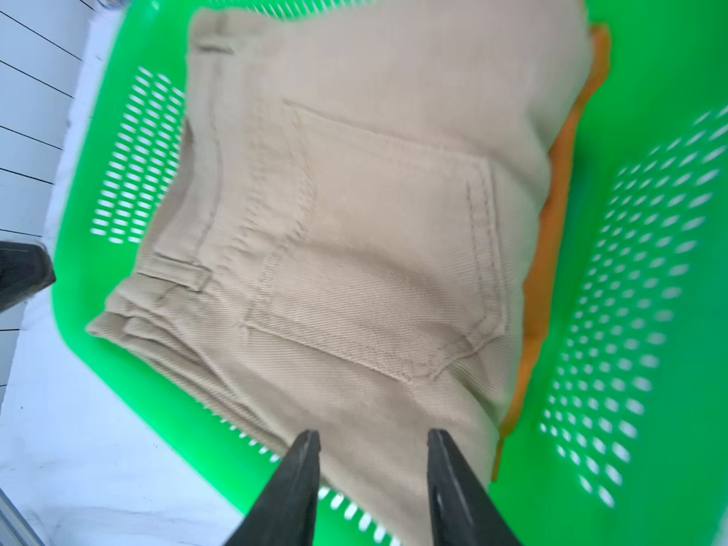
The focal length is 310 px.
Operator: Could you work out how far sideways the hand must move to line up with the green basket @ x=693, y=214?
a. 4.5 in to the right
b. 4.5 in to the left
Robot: a.
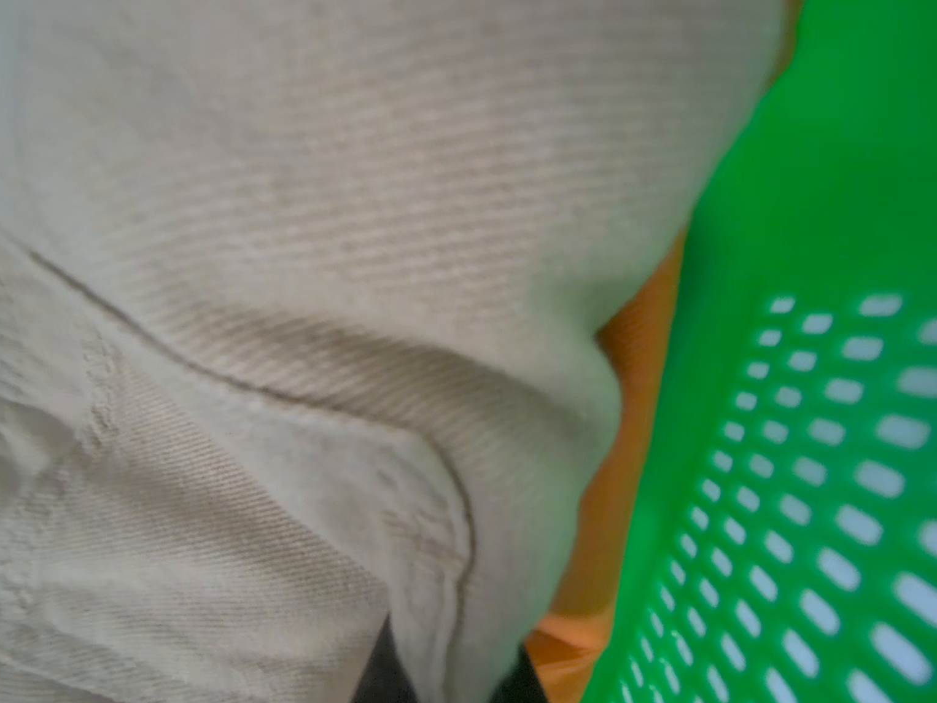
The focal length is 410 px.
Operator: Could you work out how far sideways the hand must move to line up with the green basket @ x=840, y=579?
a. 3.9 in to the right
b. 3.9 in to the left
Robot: a.
